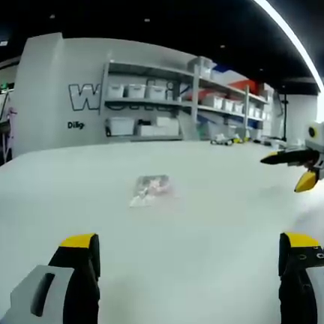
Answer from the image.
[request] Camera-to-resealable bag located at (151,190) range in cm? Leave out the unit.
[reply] 34.3
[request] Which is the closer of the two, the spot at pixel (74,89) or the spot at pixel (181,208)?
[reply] spot at pixel (181,208)
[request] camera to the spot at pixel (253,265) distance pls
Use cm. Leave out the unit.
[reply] 12.7
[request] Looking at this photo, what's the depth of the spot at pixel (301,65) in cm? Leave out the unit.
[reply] 223.4
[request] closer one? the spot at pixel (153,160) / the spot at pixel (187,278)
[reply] spot at pixel (187,278)
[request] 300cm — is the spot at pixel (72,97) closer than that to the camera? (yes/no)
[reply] Yes
